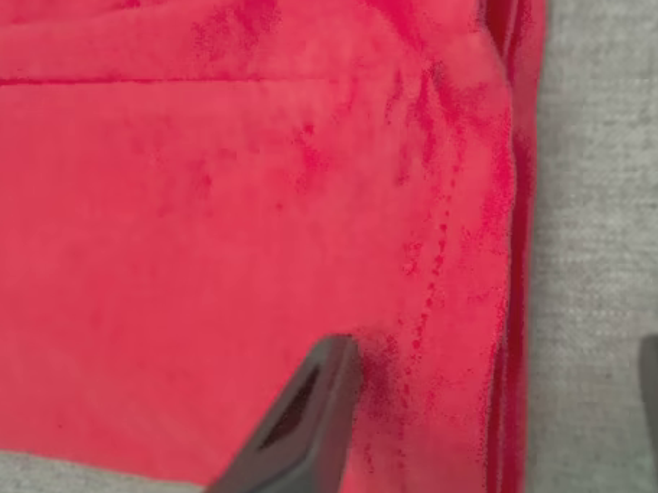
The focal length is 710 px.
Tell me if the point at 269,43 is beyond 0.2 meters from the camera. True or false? false
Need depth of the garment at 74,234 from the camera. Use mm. 156 millimeters
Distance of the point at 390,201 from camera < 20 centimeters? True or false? true
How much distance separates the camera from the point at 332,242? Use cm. 12.7 centimeters
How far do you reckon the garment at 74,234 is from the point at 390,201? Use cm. 7.0 centimeters
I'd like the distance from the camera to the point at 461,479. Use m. 0.110 meters
